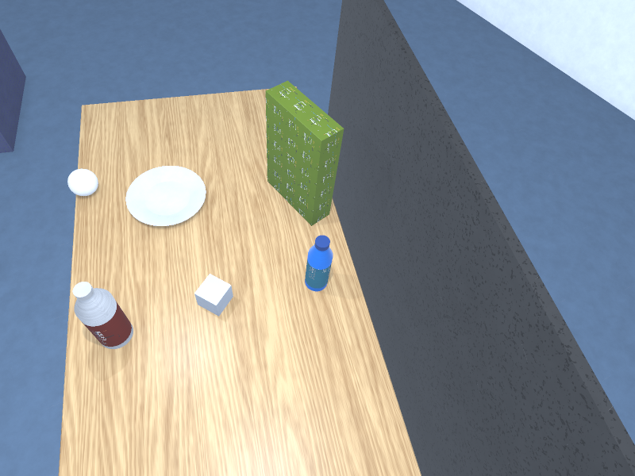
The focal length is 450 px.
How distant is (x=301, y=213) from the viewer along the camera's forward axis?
3.721 ft

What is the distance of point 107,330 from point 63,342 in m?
1.057

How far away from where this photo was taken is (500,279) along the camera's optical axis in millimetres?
700

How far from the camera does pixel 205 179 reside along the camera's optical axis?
118.3 centimetres

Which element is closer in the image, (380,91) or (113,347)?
(113,347)

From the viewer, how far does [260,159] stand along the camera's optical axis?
4.063 feet

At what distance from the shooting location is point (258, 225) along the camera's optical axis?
43.93 inches

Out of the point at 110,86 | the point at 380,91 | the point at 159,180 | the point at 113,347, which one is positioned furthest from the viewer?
the point at 110,86

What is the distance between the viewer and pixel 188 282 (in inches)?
39.97

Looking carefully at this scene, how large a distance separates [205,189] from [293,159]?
0.267m

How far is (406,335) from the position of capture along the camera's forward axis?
114.4cm

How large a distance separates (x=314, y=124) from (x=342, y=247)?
32.3cm

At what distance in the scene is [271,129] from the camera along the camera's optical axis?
3.367ft

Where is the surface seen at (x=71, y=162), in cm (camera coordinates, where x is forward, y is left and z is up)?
(219.5, 119.5, 36.9)

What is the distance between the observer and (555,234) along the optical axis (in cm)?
218.5

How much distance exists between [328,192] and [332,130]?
0.191 meters

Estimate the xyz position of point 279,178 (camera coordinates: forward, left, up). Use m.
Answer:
(1.129, 0.096, 0.150)

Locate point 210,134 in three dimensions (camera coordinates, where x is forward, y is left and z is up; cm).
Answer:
(127.5, 30.2, 29.3)

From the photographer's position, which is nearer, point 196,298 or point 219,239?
point 196,298

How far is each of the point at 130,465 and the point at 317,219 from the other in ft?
2.114

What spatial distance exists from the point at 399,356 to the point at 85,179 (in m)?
0.912

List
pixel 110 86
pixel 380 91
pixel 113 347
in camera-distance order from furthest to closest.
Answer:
1. pixel 110 86
2. pixel 380 91
3. pixel 113 347

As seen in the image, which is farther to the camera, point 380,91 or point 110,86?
point 110,86
